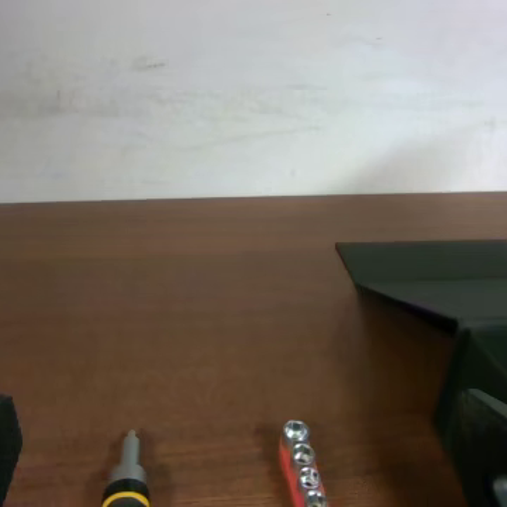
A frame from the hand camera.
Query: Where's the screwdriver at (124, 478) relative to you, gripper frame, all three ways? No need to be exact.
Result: Estimate: 60 mm to the left, 144 mm down and 96 mm forward.
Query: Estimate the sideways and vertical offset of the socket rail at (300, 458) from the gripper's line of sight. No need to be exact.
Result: Move the gripper 37 mm to the right and 151 mm down.
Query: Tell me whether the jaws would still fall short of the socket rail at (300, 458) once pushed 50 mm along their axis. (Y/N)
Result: Y
